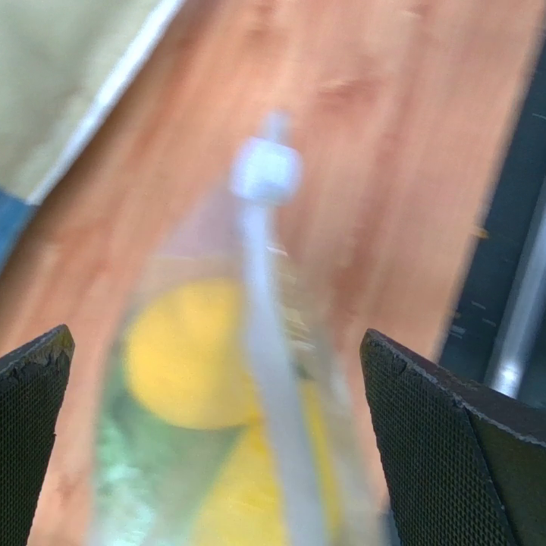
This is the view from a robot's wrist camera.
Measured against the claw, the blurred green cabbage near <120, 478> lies left.
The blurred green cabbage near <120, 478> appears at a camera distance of three hundred forty-two millimetres.
